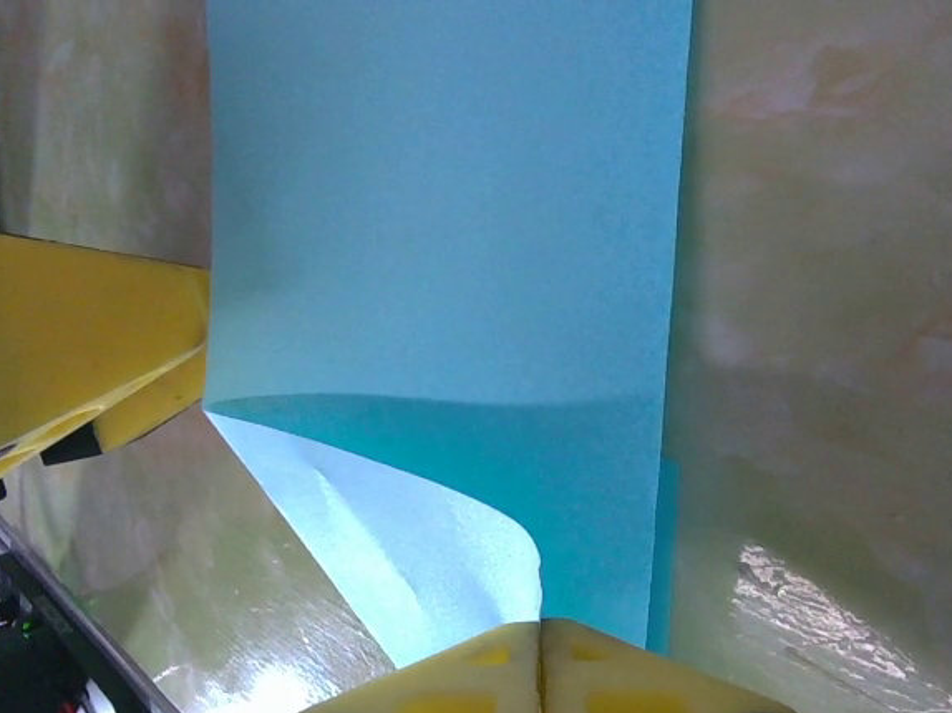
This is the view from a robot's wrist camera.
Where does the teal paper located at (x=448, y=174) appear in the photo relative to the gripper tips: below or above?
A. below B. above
B. above
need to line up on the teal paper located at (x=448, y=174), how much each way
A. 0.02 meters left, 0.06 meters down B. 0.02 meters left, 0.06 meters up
B. 0.02 meters left, 0.06 meters up
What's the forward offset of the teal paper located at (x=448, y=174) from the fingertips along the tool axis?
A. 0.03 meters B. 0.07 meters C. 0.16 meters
B. 0.07 meters
